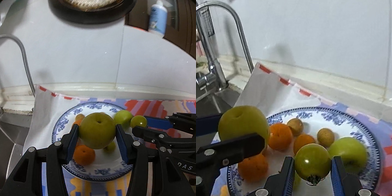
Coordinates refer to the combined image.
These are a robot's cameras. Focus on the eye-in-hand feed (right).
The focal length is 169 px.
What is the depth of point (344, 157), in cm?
18.5
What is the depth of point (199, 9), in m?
0.20
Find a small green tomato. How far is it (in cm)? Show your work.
Pixel: (312, 161)
Edge pixels: (300, 177), (325, 148)
Size in pixels = √((325 - 300)² + (177 - 148)²) = 38 px
True size ≈ 2.7 cm
Distance = focal length × true size / size in pixels = 169 × 2.7 / 38 = 12.0 cm
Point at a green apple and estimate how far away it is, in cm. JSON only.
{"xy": [348, 154], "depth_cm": 18.4}
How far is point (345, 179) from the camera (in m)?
0.09
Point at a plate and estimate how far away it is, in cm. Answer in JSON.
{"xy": [365, 130], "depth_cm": 25.2}
